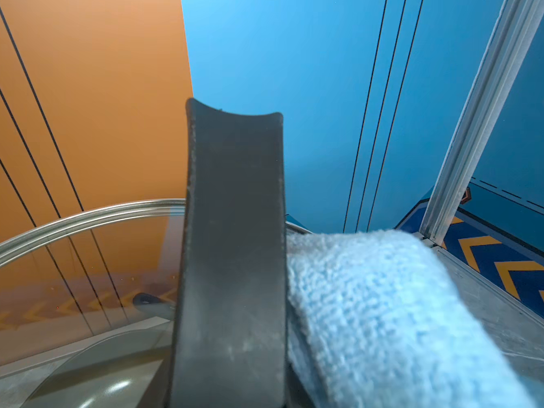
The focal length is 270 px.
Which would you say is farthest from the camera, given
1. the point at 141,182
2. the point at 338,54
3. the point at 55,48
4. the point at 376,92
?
the point at 376,92

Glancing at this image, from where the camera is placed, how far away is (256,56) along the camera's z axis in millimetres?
417

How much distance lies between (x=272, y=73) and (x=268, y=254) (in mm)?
414

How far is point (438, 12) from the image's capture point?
527 mm

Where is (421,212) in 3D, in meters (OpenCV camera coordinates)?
(0.383, 0.022, 0.796)

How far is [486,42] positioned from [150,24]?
0.626 metres

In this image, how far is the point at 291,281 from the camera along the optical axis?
8.6 centimetres

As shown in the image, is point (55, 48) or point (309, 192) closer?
point (55, 48)

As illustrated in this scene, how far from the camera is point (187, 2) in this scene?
0.345 m

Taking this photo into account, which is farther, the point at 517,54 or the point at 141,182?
the point at 517,54

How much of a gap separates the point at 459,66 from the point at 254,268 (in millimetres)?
694

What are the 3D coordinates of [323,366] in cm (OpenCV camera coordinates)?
(1.3, 4.1, 7.5)

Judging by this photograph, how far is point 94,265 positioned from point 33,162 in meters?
0.194

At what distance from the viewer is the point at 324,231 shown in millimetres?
670

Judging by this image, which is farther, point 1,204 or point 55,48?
point 1,204

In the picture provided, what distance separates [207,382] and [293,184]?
0.506 meters

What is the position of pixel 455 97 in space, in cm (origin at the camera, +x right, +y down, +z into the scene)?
(37.1, -20.6, 64.4)

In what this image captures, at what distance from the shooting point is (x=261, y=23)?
40.0 centimetres

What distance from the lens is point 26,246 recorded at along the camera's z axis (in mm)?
135

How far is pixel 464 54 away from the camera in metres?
0.598

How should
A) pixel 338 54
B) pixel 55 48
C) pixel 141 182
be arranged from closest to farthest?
1. pixel 55 48
2. pixel 141 182
3. pixel 338 54

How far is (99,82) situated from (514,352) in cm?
76.6

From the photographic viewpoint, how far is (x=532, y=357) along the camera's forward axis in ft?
1.730
